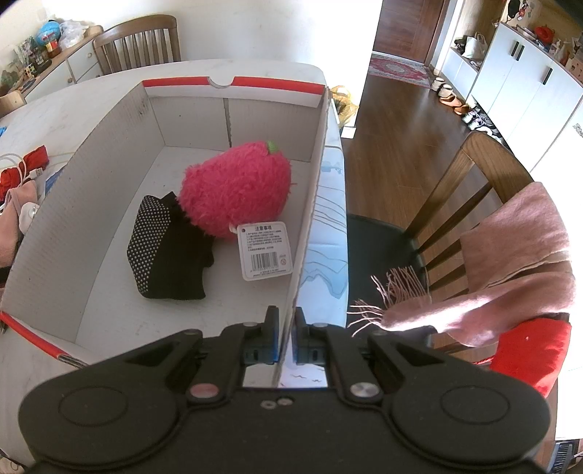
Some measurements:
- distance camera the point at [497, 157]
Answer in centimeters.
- 36.2 centimetres
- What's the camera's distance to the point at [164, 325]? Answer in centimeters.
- 22.0 centimetres
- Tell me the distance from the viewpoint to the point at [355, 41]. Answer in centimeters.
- 93.7 centimetres
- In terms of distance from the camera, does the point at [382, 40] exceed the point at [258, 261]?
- Yes
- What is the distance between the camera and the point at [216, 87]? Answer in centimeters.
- 24.0 centimetres
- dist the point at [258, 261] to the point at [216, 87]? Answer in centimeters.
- 18.7 centimetres
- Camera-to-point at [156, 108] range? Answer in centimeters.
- 26.8 centimetres
